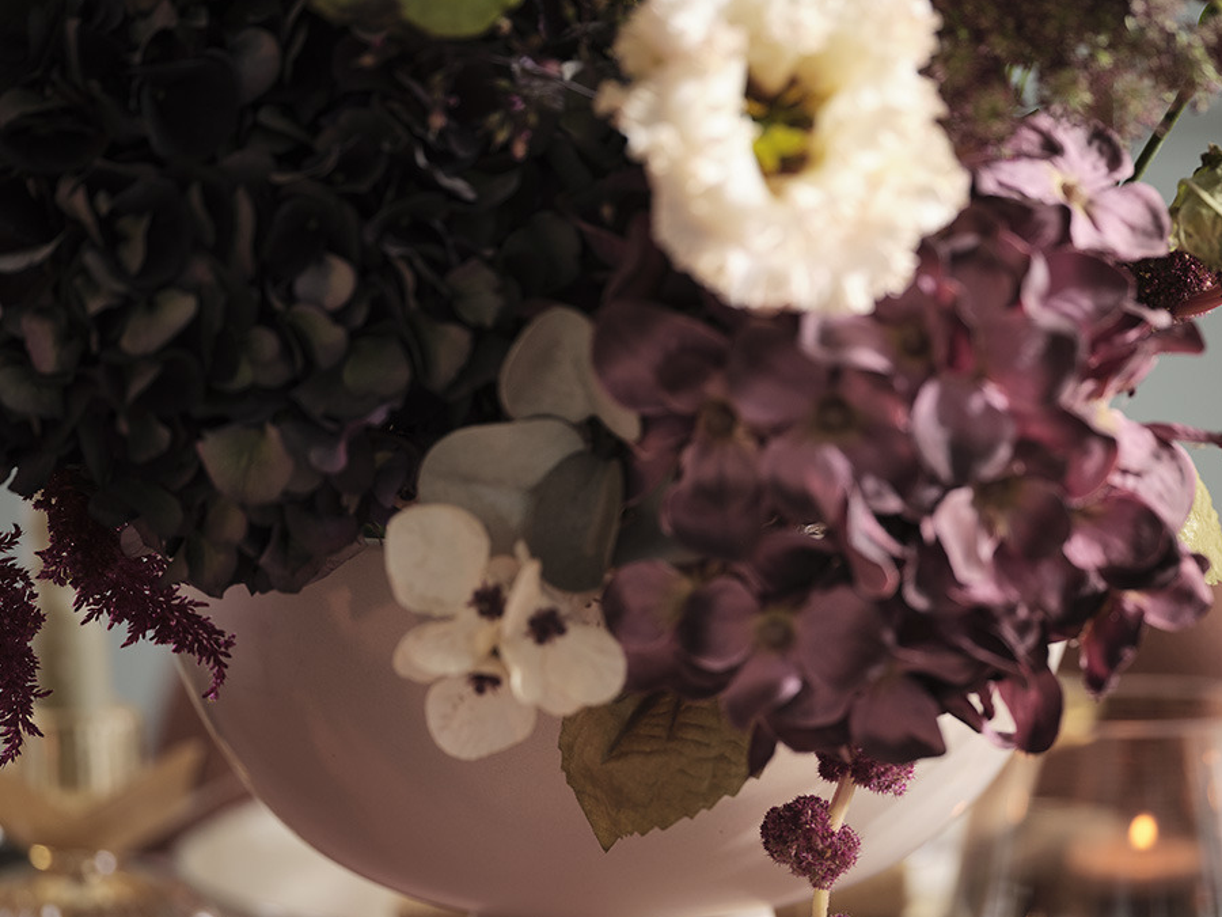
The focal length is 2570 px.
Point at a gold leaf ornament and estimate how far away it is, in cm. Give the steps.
Pixel: (651, 762)
Edges: (565, 775), (747, 747)
Apparent size = sqrt((747 - 565)^2 + (775 - 747)^2) = 184 px
True size: about 4.3 cm
Distance from the camera = focal length * true size / apparent size = 2570 * 4.3 / 184 = 60.1 cm
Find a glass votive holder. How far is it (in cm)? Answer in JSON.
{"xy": [1123, 889], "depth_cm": 86.1}
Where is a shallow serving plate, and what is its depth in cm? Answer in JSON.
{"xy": [308, 908], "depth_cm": 100.8}
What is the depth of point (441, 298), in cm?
56.6
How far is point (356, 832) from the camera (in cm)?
68.2
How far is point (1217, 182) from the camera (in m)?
0.606
